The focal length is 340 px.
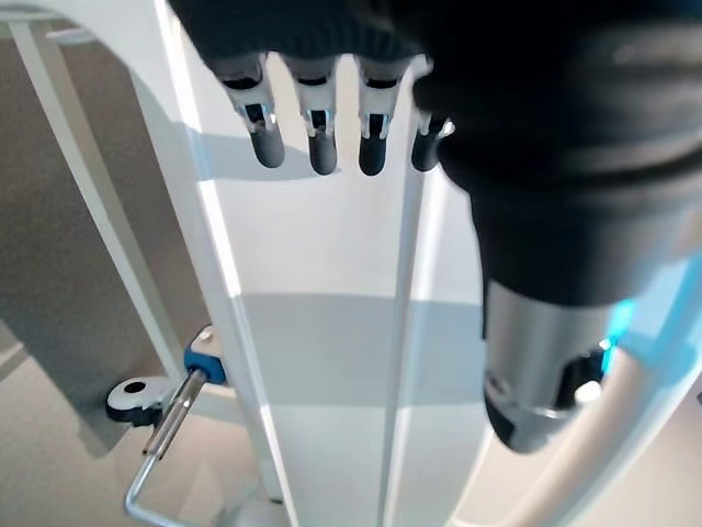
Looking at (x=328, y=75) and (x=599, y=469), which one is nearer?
(x=328, y=75)

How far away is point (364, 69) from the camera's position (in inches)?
4.86

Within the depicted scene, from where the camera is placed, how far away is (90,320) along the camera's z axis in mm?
586

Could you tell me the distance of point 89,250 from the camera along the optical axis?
0.569 m

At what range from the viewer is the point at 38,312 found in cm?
51.3

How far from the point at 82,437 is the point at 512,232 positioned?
78.8 centimetres

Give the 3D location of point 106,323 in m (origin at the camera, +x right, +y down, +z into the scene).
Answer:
(-0.446, 0.074, 0.613)

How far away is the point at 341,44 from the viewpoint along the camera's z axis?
0.069 metres

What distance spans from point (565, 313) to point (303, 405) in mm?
294

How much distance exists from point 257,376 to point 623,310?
0.965ft

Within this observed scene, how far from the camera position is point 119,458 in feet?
2.180

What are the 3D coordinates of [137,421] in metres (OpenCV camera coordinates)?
(-0.393, 0.248, 0.614)

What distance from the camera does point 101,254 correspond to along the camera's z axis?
23.14 inches

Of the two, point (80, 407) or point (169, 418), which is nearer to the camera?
point (169, 418)

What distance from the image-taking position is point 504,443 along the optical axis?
9.4 cm

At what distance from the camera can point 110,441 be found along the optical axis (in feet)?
2.110

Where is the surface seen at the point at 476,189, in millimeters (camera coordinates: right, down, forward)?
(20, -16, 60)

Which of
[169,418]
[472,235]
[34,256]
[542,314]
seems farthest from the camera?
[34,256]

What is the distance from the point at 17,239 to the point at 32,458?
1.102ft

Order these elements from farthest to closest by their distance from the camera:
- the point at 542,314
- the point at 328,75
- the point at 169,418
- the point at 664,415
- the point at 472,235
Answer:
the point at 169,418, the point at 664,415, the point at 472,235, the point at 328,75, the point at 542,314

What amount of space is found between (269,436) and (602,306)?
1.187 ft
